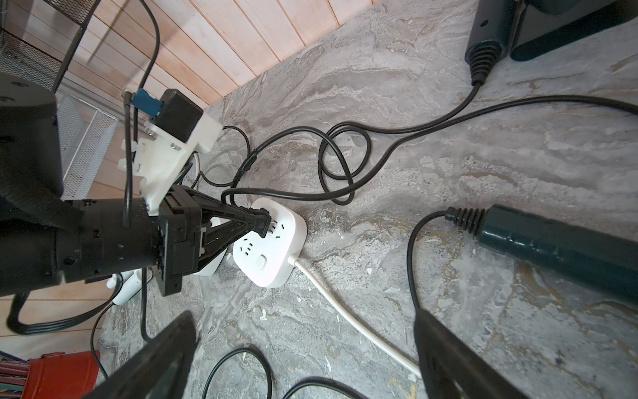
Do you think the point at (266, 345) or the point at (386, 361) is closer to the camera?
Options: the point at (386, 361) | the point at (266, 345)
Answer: the point at (386, 361)
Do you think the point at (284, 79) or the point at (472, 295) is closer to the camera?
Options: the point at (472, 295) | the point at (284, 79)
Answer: the point at (472, 295)
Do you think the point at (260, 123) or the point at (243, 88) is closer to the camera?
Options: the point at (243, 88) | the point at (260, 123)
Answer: the point at (260, 123)
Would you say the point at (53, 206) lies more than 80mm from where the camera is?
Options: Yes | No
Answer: Yes
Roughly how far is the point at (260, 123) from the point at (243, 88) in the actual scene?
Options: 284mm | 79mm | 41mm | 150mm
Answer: 150mm
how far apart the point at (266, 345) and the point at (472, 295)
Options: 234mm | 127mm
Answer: 234mm
